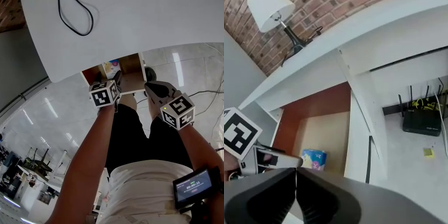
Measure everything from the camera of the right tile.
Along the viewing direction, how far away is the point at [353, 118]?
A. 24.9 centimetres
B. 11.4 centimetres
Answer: A
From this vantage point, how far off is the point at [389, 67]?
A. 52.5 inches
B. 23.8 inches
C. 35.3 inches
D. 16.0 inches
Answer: B
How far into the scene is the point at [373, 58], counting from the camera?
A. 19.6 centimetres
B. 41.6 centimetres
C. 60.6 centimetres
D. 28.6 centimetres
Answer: A
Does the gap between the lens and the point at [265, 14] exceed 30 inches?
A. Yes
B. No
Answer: B
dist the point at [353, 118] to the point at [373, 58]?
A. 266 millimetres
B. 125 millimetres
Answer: B
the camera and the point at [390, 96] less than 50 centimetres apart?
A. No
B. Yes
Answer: A
